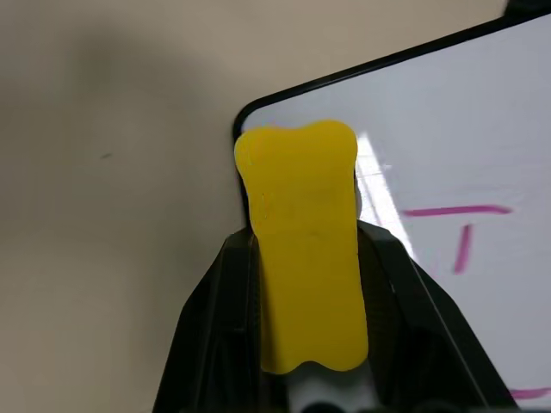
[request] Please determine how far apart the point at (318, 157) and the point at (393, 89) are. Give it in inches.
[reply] Straight line: 2.1 inches.
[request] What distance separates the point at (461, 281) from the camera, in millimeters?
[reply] That's 104 millimeters.
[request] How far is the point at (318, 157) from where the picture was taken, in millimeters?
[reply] Maybe 93 millimeters.
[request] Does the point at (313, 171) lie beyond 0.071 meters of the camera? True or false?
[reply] true
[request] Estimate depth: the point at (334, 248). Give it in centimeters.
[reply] Looks like 8.7 centimeters.
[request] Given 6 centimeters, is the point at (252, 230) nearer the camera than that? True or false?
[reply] false
